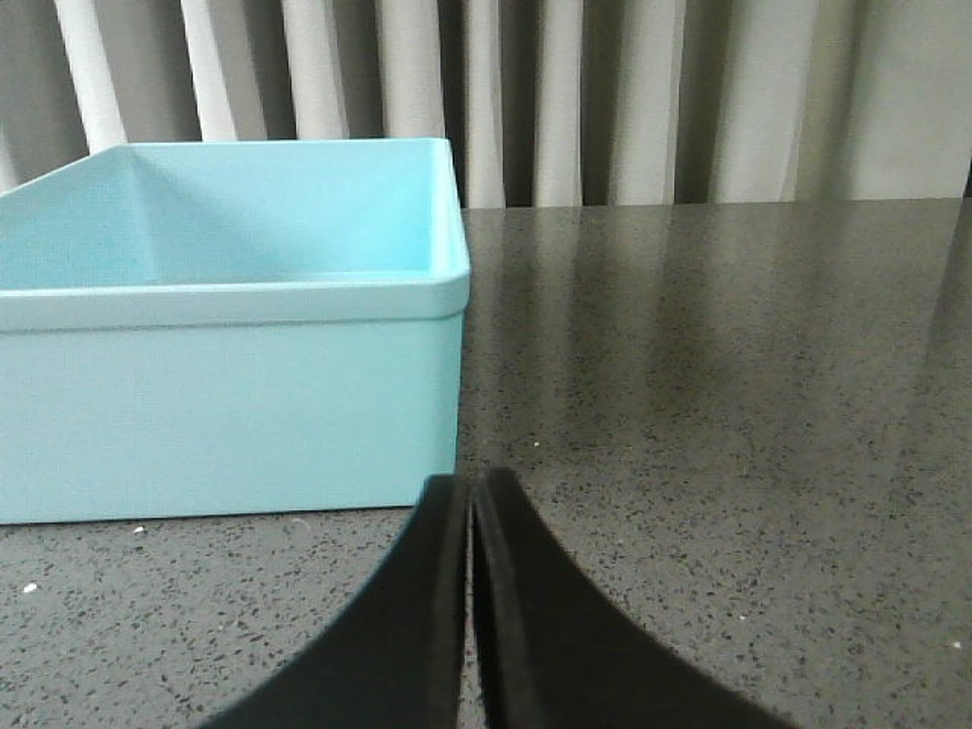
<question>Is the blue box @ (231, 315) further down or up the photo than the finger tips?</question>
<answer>up</answer>
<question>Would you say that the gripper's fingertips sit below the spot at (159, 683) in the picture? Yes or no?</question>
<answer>no</answer>
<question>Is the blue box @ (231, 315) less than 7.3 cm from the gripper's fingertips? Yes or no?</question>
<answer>no</answer>
